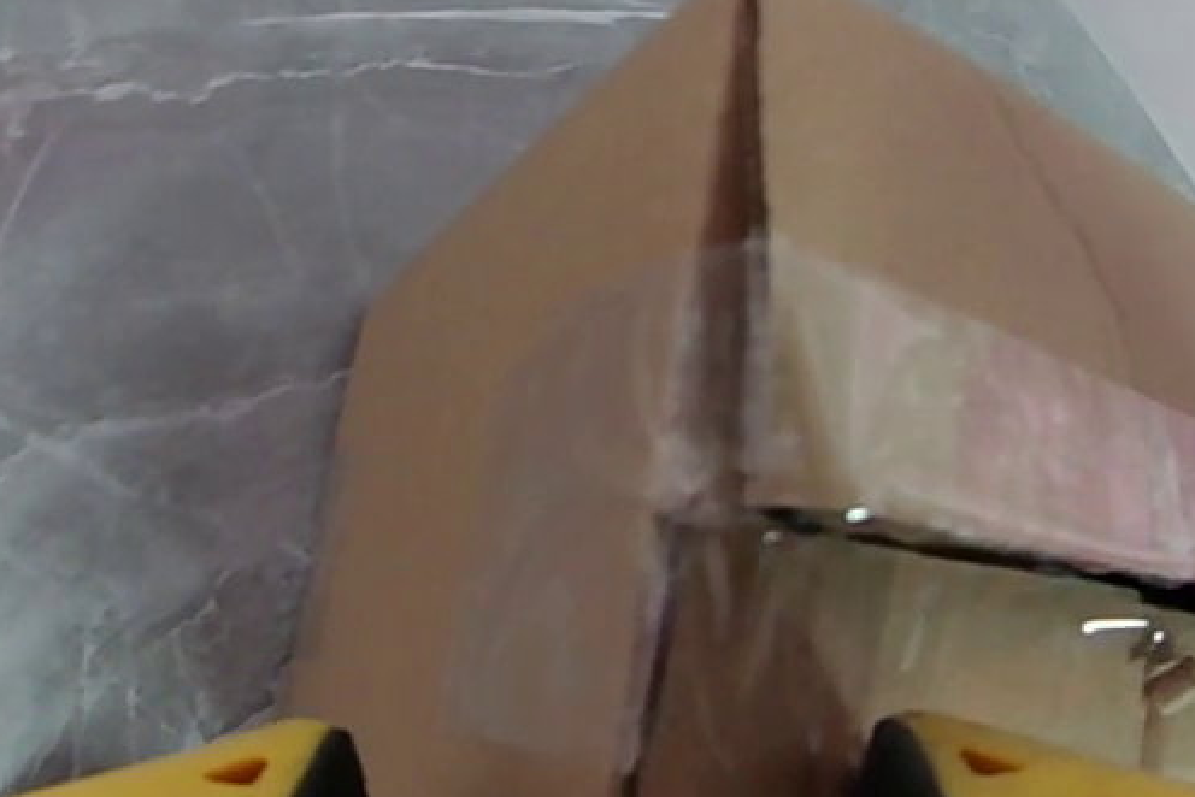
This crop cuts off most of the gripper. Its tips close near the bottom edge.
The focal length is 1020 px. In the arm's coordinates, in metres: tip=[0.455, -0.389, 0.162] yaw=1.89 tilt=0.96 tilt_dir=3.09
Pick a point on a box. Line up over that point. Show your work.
Box: at (813, 321)
Going straight down, the gripper lands at: (647, 758)
Offset right in the picture ~ 0.003 m
Offset up in the picture ~ 0.039 m
Picture right, in the arm's axes = (cos(yaw), sin(yaw)) = (cos(1.89), sin(1.89)) = (-0.314, 0.949)
Picture up, in the arm's axes = (-sin(yaw), cos(yaw)) = (-0.949, -0.314)
Move = offset right * picture right + offset up * picture up = 0.003 * (-0.314, 0.949) + 0.039 * (-0.949, -0.314) = (-0.038, -0.009) m
New position = tip + move = (0.455, -0.389) + (-0.038, -0.009) = (0.417, -0.398) m
Length of the move = sqrt((-0.038)**2 + (-0.009)**2) = 0.039 m
Already lined up (within 0.02 m)? 0.039 >= 0.02, so no
